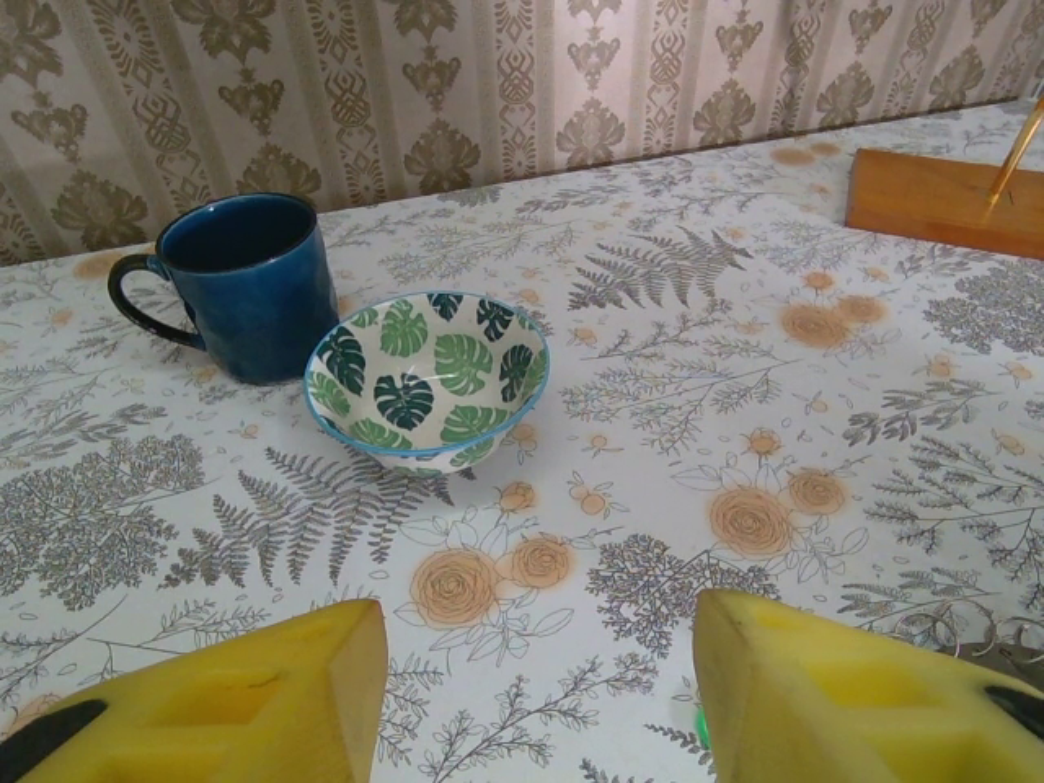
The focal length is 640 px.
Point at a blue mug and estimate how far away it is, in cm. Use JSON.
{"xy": [245, 286], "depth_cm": 33.5}
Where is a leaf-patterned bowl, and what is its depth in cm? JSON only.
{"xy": [428, 376], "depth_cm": 37.3}
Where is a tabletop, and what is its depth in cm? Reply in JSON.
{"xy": [849, 424], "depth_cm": 35.7}
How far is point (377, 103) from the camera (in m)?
0.52
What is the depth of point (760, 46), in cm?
58.6
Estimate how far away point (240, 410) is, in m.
0.38
